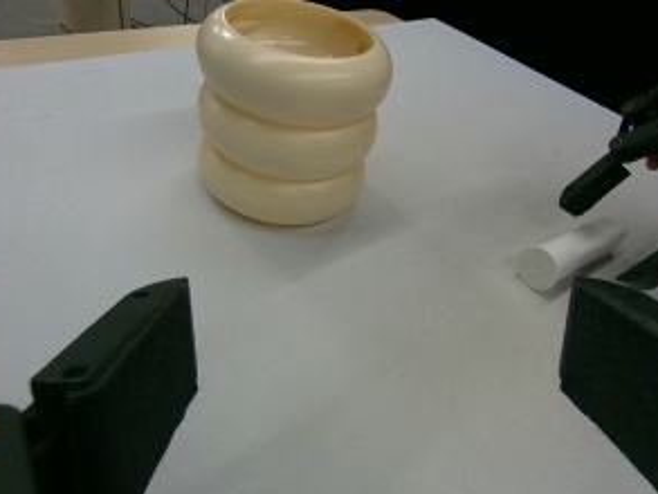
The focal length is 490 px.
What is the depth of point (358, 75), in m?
0.24
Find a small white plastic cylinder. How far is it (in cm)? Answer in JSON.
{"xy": [551, 261], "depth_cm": 28.6}
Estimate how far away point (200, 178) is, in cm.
31.2
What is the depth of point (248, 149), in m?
0.25
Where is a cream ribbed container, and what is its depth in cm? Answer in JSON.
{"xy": [293, 59], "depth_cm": 22.9}
